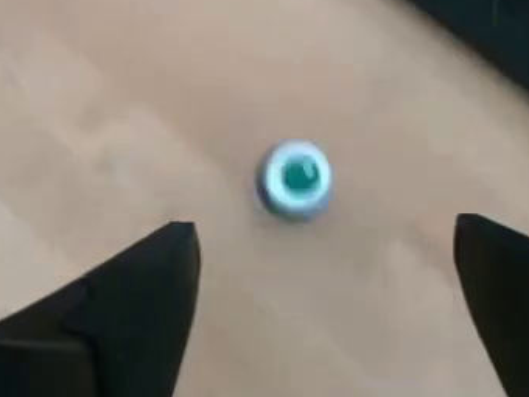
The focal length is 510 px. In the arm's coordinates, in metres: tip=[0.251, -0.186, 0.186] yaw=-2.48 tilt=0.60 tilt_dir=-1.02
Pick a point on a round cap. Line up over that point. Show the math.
Round cap: at (297, 176)
Going straight down, the gripper lands at: (272, 256)
Error right in the image ~ 0.015 m
Error up in the image ~ 0.047 m
Image right, in the arm's axes = (cos(yaw), sin(yaw)) = (cos(-2.48), sin(-2.48)) = (-0.789, -0.614)
Image up, in the arm's axes = (-sin(yaw), cos(yaw)) = (0.614, -0.789)
Move = error right * image right + error up * image up = 0.015 * (-0.789, -0.614) + 0.047 * (0.614, -0.789) = (0.017, -0.046) m
Goal = tip + move = (0.251, -0.186) + (0.017, -0.046) = (0.268, -0.232) m
Length of the move = sqrt(0.017**2 + (-0.046)**2) = 0.049 m
Lined up before moving (within 0.02 m)? 0.049 >= 0.02, so no
